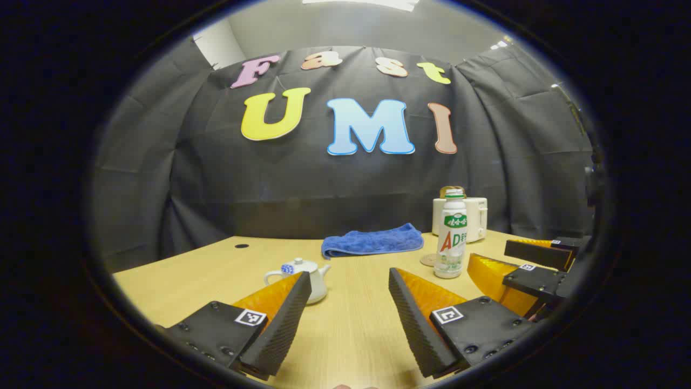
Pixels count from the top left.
Prompt: Could you work out the distance between the surface at 378,267 and the surface at 257,257?
Response: Measured in 3D, the distance from the surface at 378,267 to the surface at 257,257 is 15.1 inches.

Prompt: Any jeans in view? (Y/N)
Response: N

Prompt: What's the range from the camera to the surface at 429,215?
Response: The distance from the camera to the surface at 429,215 is 28.9 inches.

Prompt: Point to the teapot.
Response: 317,289

